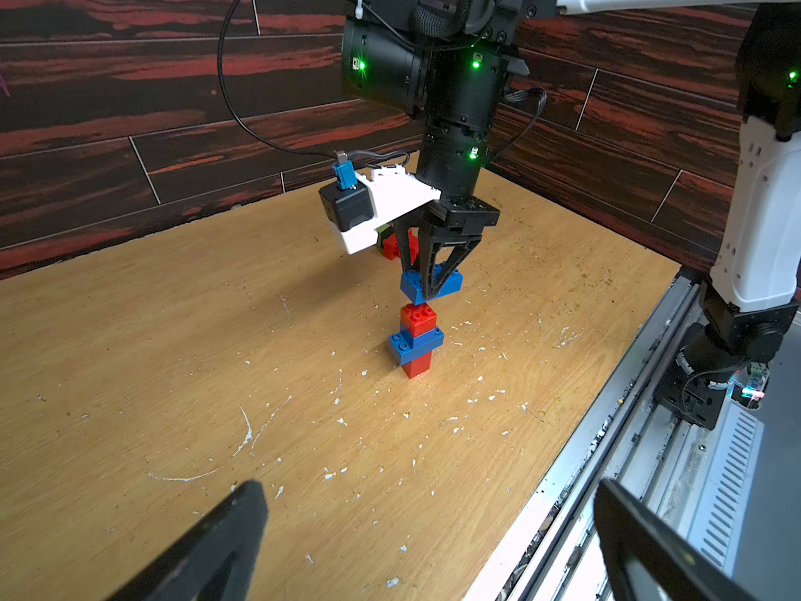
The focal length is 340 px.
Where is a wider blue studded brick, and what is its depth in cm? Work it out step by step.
Position in the image: (408, 347)
Edges: (391, 351), (438, 328)
Span in the image = √((438 - 391)² + (351 - 328)²) = 52 px
True span ≈ 6.3 cm
Distance = focal length × true span / span in the image = 340 × 6.3 / 52 = 41.2 cm
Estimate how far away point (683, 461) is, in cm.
39.4
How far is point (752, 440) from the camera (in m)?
0.421
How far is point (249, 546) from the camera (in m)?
0.087
